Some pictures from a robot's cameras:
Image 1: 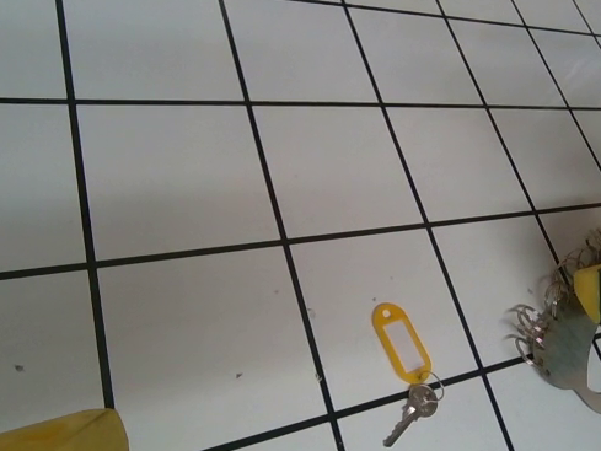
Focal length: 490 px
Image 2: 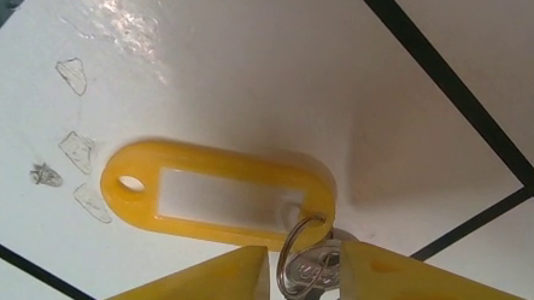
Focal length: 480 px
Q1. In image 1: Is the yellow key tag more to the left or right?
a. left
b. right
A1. b

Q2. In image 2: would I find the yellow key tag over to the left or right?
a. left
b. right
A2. a

